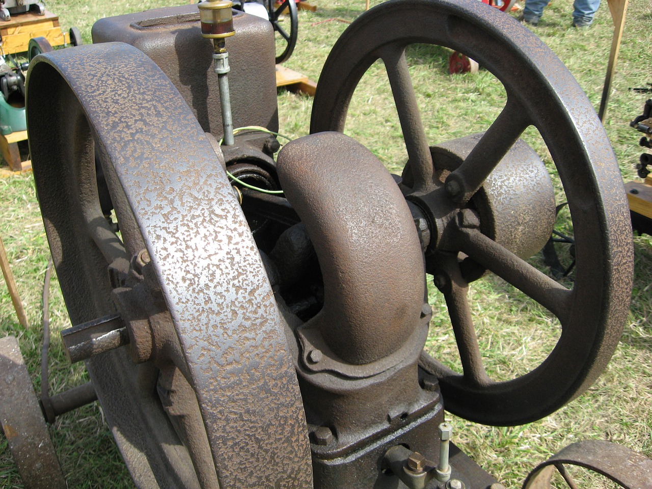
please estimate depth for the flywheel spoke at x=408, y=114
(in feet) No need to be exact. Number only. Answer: 4
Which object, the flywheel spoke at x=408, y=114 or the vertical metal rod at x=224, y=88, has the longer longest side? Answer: flywheel spoke
